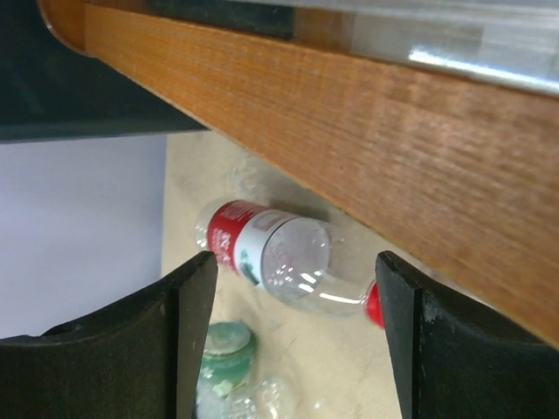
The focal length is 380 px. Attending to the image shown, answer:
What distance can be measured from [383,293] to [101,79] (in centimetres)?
18.5

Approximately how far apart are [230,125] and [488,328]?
62 millimetres

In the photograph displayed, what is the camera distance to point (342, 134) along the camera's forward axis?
0.049 m

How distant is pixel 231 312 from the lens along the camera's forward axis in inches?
18.16

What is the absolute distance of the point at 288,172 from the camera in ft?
0.198

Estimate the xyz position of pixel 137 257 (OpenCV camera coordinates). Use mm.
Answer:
(-257, 88, 695)

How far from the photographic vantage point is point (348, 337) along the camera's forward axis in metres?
0.291

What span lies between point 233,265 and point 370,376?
5.26 inches

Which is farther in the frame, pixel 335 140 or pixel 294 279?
pixel 294 279

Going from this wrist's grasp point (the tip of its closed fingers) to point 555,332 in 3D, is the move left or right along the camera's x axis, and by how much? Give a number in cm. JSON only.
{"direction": "right", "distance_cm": 2.0}

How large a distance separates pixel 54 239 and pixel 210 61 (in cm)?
62.4

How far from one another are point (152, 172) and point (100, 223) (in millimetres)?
119

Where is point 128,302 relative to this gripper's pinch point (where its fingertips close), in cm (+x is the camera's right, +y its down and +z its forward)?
(-4.3, 0.5, -5.6)

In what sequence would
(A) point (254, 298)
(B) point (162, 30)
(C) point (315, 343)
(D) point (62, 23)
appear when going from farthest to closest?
(A) point (254, 298) > (C) point (315, 343) > (D) point (62, 23) > (B) point (162, 30)

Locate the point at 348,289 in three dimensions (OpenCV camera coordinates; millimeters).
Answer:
(49, 56, 262)

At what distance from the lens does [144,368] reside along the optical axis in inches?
3.16

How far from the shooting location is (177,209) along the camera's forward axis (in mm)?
576

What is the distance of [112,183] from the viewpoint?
1.967ft

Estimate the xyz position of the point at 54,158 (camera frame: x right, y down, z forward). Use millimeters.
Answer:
(-314, -71, 539)

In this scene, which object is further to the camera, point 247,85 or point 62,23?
point 62,23

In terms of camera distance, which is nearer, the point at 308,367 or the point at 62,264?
the point at 308,367

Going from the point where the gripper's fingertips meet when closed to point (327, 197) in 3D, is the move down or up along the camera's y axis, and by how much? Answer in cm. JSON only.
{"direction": "up", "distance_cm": 2.0}

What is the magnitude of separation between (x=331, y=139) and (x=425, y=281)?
68 millimetres

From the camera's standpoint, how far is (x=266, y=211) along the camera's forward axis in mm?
301

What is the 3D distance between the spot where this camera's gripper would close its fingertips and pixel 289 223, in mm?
122

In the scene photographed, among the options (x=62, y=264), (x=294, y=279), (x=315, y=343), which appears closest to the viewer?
(x=294, y=279)

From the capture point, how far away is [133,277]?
2.343ft
